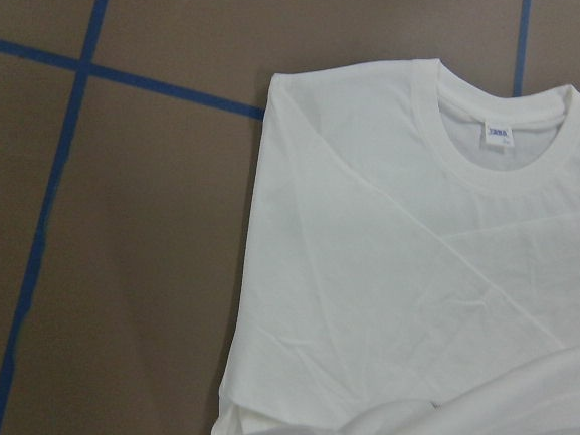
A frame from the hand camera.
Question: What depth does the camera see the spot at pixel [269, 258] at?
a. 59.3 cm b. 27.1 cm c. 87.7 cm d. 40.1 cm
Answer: d

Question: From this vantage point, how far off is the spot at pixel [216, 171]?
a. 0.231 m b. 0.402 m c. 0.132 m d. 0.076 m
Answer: b

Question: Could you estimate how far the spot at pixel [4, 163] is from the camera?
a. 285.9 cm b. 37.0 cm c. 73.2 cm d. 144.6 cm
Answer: b

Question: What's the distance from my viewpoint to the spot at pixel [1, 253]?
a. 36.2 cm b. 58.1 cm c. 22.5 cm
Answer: a

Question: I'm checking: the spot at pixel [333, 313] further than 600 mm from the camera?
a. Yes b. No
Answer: b

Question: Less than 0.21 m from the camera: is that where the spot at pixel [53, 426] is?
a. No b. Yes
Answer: a

